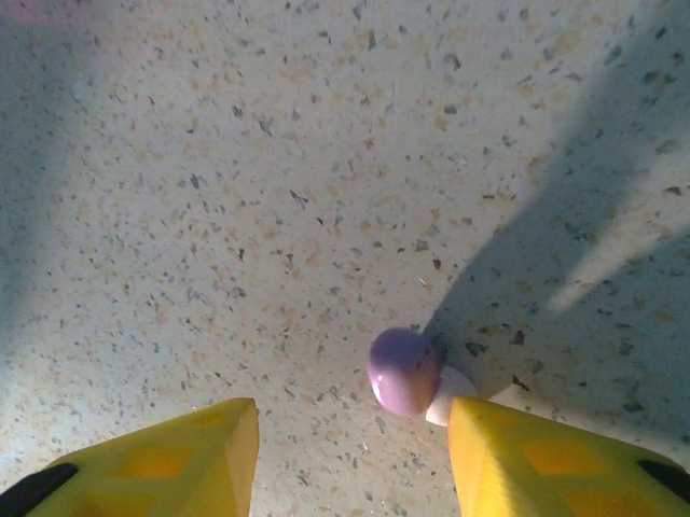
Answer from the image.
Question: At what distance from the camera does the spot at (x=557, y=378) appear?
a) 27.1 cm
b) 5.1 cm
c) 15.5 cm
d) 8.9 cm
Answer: d

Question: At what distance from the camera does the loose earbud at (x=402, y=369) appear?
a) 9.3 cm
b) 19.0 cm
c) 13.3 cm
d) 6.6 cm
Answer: a

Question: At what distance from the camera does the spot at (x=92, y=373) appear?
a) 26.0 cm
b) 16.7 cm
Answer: b

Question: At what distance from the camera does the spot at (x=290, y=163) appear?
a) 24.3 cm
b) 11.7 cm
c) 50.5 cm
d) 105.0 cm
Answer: b

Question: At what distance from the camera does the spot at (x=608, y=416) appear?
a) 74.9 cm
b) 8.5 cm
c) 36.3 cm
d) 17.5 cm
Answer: b

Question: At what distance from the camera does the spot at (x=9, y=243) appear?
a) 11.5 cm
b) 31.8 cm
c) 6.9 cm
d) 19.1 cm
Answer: d

